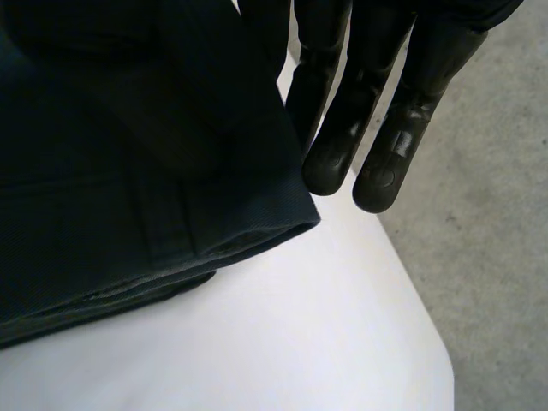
1. what depth is the spot at pixel (x=465, y=364) at
(in centimetres) Leave out the unit.
59.0
2. what depth is the spot at pixel (x=479, y=350) at
(in centimetres) Leave out the unit.
57.4
3. what depth is the spot at pixel (x=377, y=290) at
(in centimetres) Leave out the unit.
45.7
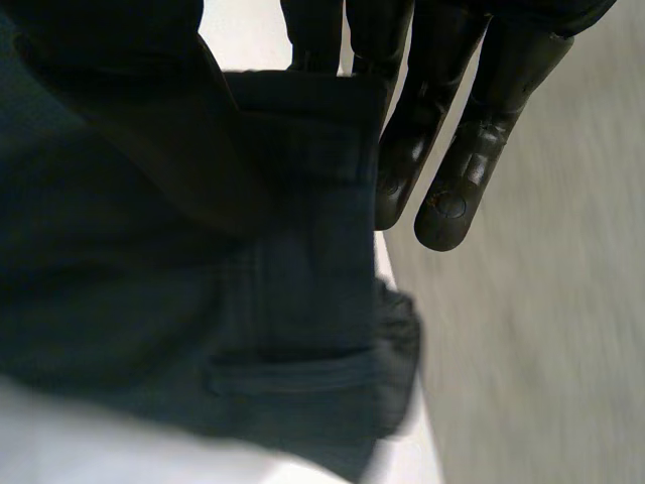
4. what depth is the spot at pixel (x=415, y=447) at
(in centimetres) Leave out the unit.
56.1
5. what depth is the spot at pixel (x=463, y=354) at
(in centimetres) Leave out the unit.
60.8
6. what depth is the spot at pixel (x=524, y=432) at
(in centimetres) Leave out the unit.
55.9
